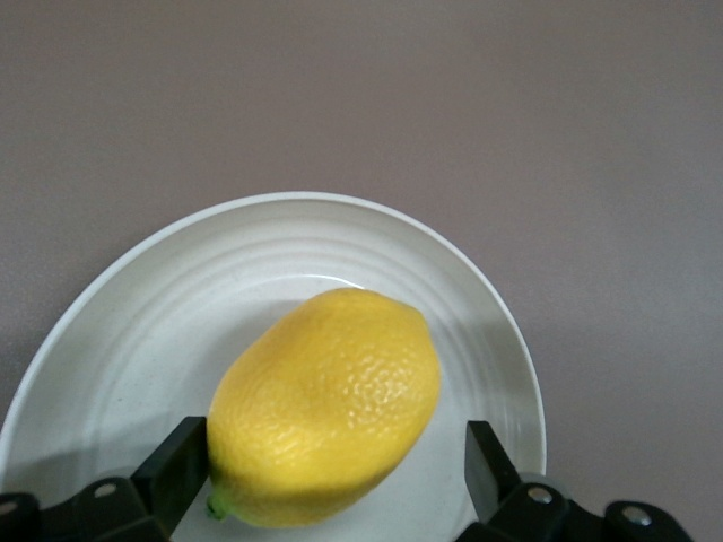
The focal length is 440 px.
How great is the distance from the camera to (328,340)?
126 millimetres

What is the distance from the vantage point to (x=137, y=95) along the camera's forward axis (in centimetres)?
17.3

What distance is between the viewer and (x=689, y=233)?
0.283 meters

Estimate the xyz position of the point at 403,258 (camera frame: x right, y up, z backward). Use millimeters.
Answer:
(16, 8, -186)

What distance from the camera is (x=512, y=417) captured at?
191mm

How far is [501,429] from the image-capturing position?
0.192 metres

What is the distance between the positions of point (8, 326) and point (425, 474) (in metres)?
0.168

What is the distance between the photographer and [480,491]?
0.425ft

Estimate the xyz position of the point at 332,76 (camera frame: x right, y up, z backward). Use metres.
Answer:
(-0.015, 0.094, -0.205)

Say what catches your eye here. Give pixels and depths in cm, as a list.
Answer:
- lemon [328,407]: 12.0 cm

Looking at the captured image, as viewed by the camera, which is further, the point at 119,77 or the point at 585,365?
the point at 585,365

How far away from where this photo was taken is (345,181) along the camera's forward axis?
20.0cm

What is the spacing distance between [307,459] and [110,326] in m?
0.080

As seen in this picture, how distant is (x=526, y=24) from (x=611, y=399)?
221 millimetres

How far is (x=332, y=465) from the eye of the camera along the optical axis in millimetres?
119

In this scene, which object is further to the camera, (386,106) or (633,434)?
(633,434)

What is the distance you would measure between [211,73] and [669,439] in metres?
0.308

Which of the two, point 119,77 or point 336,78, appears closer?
point 119,77
